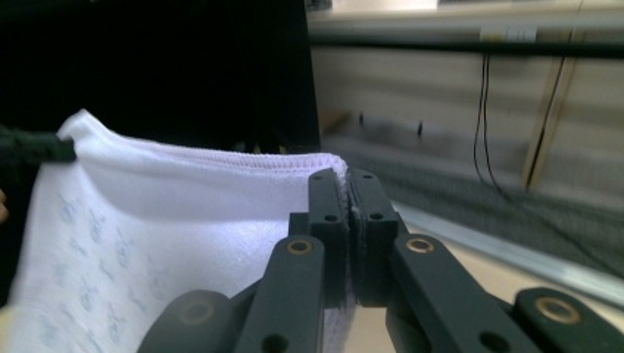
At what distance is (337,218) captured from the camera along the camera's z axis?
0.081 metres

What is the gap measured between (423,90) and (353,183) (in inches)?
56.19

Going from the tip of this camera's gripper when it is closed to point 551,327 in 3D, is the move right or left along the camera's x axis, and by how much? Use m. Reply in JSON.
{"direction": "right", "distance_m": 0.030}

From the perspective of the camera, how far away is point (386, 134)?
195.4cm

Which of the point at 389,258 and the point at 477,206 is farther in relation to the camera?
the point at 477,206

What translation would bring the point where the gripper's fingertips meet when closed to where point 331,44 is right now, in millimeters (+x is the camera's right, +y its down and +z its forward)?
(65, -480, 1038)

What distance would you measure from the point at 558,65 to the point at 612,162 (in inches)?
26.43

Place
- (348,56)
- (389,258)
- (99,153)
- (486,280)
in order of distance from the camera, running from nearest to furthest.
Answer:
(389,258) < (99,153) < (486,280) < (348,56)

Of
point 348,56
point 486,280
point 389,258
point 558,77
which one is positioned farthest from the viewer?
point 348,56

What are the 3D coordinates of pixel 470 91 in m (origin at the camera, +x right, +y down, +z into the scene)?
(0.635, -0.337, 1.273)

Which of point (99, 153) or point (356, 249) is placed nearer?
point (356, 249)

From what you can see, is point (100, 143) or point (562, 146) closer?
point (100, 143)

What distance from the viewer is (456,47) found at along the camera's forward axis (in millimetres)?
866

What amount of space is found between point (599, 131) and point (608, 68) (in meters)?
0.229

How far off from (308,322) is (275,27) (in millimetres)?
1322

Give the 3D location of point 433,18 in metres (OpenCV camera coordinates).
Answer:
(0.441, -0.572, 1.152)

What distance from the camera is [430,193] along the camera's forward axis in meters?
1.476

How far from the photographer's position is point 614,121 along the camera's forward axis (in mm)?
1084

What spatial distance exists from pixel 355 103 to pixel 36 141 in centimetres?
150.5

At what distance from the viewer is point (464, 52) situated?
2.835 feet

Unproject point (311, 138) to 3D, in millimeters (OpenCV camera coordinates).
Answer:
(-1, -177, 1528)

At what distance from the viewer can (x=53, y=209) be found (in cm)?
28.3

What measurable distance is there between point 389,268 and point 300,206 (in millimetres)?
88

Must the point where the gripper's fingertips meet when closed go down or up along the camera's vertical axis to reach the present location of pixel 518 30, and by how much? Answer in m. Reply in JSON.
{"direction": "up", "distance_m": 0.488}

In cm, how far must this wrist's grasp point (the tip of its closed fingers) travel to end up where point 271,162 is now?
6.1

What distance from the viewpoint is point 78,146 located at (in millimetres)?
275

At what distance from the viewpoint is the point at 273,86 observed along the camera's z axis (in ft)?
4.522
